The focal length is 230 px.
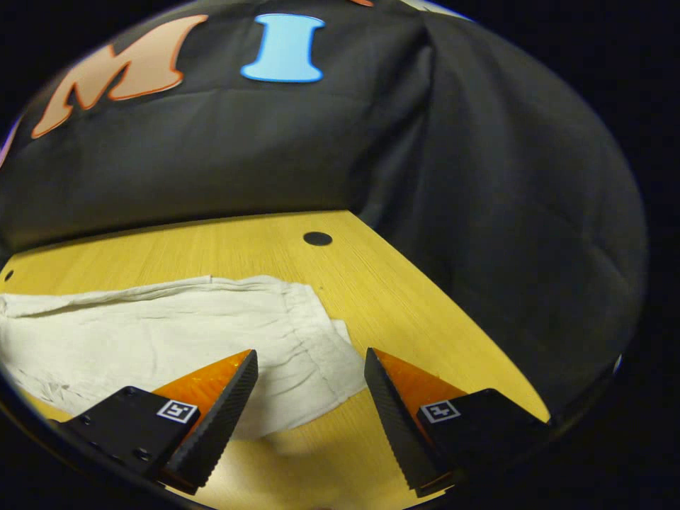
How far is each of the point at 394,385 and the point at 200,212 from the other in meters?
0.467

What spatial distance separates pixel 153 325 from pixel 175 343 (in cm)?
4.0

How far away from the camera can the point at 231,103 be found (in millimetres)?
274

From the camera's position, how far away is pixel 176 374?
4.87 inches

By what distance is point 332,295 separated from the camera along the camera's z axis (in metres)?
0.281

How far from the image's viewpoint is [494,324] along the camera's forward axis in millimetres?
518

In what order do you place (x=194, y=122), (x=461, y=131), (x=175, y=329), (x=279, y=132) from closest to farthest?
(x=175, y=329) → (x=194, y=122) → (x=279, y=132) → (x=461, y=131)

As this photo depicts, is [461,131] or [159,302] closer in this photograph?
[159,302]

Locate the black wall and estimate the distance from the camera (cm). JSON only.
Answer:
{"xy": [495, 178], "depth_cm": 51.0}

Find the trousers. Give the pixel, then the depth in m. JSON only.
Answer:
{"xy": [162, 333], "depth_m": 0.155}

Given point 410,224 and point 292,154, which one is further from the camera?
point 410,224

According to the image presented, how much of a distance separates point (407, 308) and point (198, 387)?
10.22 inches

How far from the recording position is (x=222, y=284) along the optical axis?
233 mm

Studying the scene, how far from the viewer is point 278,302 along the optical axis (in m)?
0.235

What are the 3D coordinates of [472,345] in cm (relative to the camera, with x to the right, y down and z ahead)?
(17.4, 12.7, 23.3)

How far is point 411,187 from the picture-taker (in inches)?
25.33

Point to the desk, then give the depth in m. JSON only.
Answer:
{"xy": [410, 297], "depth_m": 0.305}

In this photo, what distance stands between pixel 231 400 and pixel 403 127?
26.25 inches

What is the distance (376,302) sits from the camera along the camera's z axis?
11.21 inches

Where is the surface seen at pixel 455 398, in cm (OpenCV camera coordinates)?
(5.1, 6.6, 6.7)
